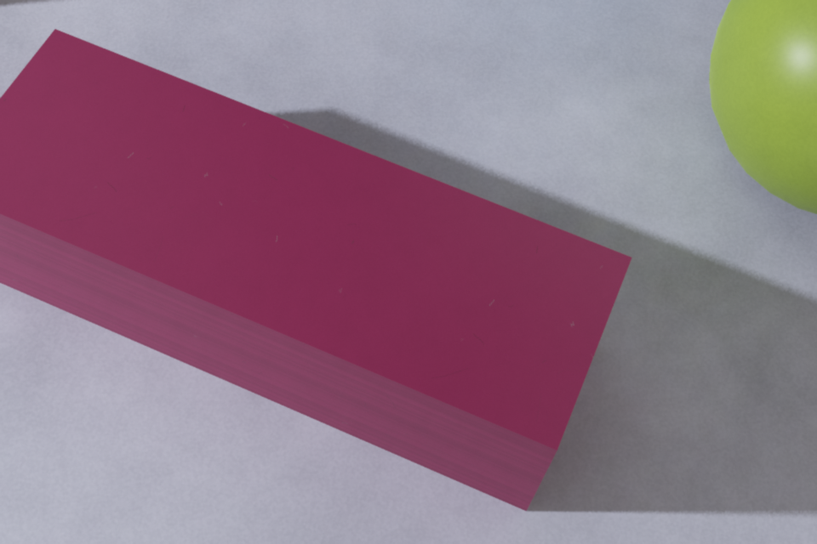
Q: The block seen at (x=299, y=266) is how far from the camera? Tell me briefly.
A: Approximately 0.235 m.
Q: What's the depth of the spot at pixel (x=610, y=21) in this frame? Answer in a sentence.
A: The depth is 0.323 m.
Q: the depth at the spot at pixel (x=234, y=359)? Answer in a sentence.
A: The camera is 0.248 m from the spot at pixel (x=234, y=359).
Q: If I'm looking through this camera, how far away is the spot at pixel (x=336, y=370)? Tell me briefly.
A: 0.231 m.
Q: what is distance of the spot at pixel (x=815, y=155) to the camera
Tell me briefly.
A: 0.256 m.
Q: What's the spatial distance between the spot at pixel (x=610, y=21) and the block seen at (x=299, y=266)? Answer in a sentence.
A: I get 0.136 m.
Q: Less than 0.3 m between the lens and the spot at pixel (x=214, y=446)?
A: Yes
